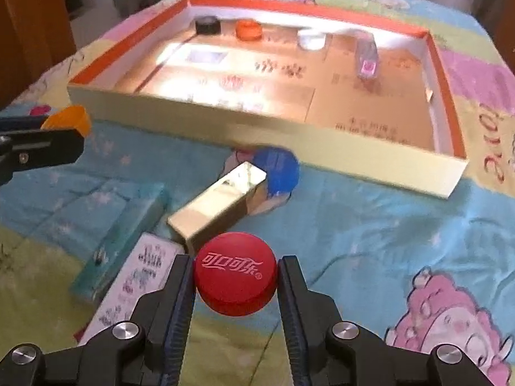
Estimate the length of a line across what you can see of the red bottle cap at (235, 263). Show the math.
Physical span ~ 3.0 cm
Edges: (235, 232), (235, 316)
Span in the image = 316 - 232 = 84 px
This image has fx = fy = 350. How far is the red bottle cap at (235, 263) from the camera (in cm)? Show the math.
Distance = focal length * physical span / span in the image = 350 * 3.0 / 84 = 12.5 cm
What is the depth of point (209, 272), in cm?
11.5
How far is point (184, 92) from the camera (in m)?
0.283
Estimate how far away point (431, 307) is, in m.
0.148
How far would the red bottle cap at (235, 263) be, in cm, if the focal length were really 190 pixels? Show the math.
Distance = focal length * physical span / span in the image = 190 * 3.0 / 84 = 6.8 cm
